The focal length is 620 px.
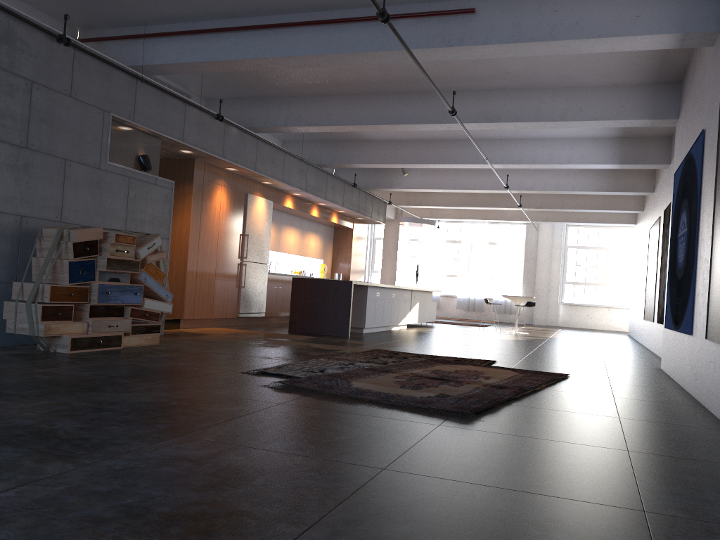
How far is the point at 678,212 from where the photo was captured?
7.87m

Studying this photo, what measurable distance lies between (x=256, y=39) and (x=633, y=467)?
20.8ft

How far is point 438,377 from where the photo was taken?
589 cm

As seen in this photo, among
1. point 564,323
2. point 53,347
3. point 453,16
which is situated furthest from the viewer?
point 564,323

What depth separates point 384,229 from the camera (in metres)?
21.9

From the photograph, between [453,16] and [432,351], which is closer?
[453,16]

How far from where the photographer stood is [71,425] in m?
3.23

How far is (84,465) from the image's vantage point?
259 centimetres

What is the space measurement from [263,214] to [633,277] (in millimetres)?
12529

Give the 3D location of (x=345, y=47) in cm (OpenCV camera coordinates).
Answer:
(-46, -267, 703)

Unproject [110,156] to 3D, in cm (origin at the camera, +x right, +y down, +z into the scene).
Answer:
(-340, -156, 764)

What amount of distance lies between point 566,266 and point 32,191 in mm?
19475

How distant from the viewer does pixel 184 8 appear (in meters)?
7.32

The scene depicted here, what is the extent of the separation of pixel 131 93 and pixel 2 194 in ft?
7.50

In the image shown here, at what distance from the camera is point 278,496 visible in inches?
93.4

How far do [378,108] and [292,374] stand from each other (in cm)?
577

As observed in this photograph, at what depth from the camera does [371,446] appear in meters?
3.24

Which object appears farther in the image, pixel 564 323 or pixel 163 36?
pixel 564 323

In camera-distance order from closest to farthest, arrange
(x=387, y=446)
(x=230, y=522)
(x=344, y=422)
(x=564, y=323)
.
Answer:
(x=230, y=522) < (x=387, y=446) < (x=344, y=422) < (x=564, y=323)

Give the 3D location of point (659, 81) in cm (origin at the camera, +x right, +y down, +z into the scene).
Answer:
(378, -279, 861)

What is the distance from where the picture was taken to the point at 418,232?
24.7 meters

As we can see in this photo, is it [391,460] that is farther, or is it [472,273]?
[472,273]

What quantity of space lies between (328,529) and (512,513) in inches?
28.8
